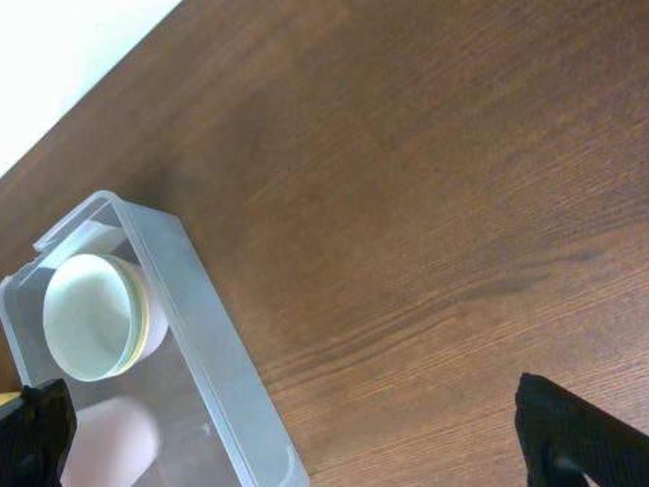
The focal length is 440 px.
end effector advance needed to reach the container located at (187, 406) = 10.4 inches
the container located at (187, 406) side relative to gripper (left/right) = left
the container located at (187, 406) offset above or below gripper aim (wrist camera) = down: 10.5 inches
